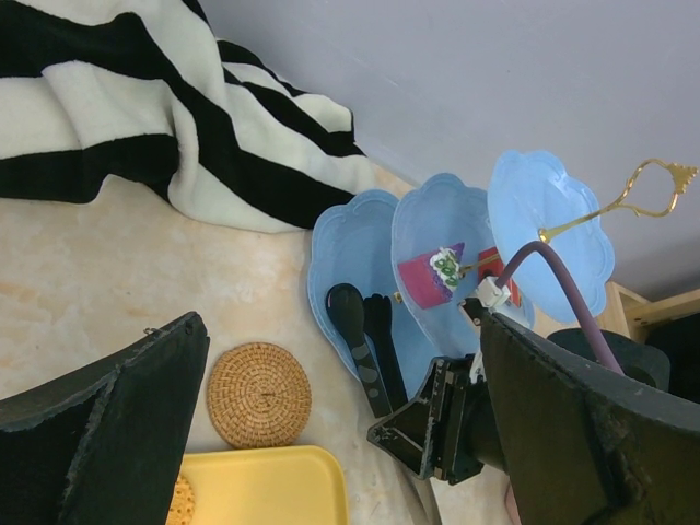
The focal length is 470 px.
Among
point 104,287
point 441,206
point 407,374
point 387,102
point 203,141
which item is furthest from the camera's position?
point 387,102

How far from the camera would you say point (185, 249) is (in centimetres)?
43.6

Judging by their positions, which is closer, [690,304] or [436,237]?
[436,237]

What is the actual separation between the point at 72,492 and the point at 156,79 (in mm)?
361

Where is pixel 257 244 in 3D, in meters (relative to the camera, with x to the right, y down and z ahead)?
(-0.095, -0.019, 0.484)

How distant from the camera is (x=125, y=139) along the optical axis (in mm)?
343

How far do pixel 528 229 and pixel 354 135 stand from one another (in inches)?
13.12

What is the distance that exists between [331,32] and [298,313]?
1.061 feet

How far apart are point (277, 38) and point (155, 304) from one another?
346 mm

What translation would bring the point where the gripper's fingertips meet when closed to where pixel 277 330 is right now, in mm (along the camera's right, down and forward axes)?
(-68, 47, 308)

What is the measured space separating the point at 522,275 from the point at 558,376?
0.951ft

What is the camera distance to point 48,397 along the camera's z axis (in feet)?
0.267

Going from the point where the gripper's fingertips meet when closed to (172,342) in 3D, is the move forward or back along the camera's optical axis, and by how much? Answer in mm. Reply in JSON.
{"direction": "back", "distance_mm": 31}

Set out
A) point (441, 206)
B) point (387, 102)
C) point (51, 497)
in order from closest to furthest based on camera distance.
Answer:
point (51, 497)
point (441, 206)
point (387, 102)

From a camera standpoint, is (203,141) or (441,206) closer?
(203,141)

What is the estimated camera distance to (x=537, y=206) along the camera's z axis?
0.414 meters

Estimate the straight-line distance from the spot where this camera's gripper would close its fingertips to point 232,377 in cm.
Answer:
29.0

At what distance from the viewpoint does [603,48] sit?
0.522 m

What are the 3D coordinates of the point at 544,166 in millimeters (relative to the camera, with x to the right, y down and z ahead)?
(174, -86, 425)

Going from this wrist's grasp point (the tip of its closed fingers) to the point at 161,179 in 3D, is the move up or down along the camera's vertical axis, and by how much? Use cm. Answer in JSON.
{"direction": "up", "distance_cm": 9.0}

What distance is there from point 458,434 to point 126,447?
1.030 ft

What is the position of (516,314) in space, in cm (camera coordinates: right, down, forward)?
(14.5, 4.5, 41.2)

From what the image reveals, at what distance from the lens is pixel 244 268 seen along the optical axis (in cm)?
46.4

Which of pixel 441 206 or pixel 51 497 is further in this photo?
pixel 441 206

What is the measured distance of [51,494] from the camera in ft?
0.230

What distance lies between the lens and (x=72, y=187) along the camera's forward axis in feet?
1.187

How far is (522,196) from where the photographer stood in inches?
15.91
